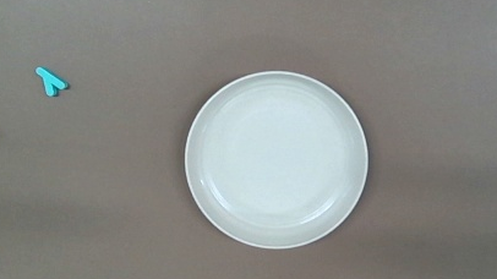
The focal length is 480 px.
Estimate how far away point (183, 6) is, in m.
0.500
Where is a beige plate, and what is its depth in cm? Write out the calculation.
Pixel: (276, 158)
Endpoints: (185, 150), (367, 170)
Apparent span = √((367 - 185)² + (170 - 150)²) = 183 px
Actual span ≈ 20.0 cm
Depth = focal length · actual span / apparent span = 480 · 20.0 / 183 = 52.5 cm
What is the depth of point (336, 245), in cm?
56.0
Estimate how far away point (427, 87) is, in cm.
51.2
